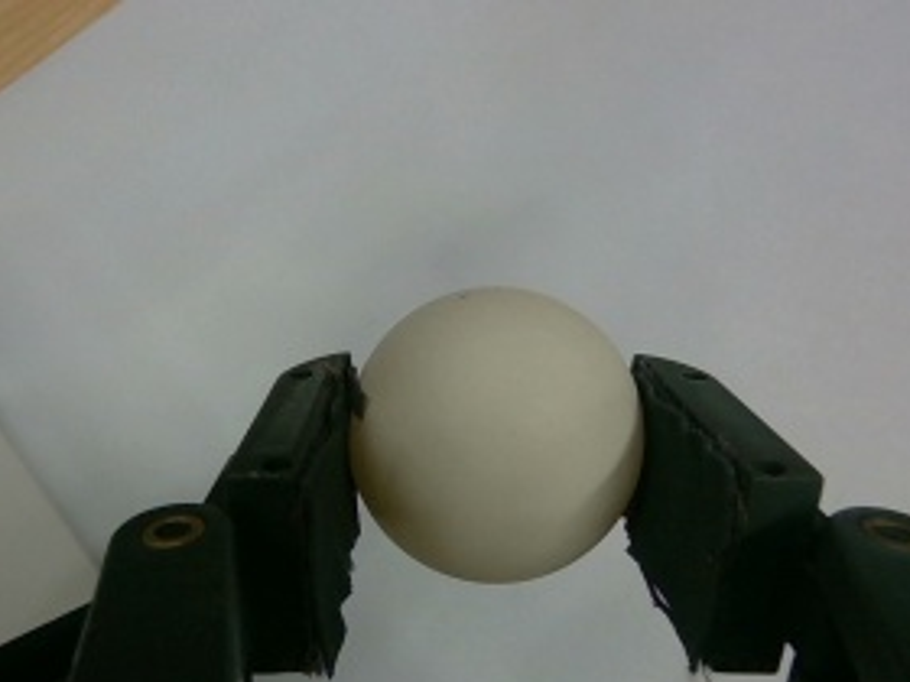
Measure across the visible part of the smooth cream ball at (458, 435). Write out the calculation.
Real size ≈ 3.8 cm
Edge pixels: (352, 435), (641, 435)
Size in pixels = 641 - 352 = 289 px
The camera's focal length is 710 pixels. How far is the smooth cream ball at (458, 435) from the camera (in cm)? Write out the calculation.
Depth = focal length * real size / size in pixels = 710 * 3.8 / 289 = 9.3 cm
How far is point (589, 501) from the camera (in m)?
0.09
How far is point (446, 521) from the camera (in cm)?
8.9
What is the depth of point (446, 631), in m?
0.22
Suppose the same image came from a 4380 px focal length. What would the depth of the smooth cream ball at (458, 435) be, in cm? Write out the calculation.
Depth = focal length * real size / size in pixels = 4380 * 3.8 / 289 = 57.6 cm
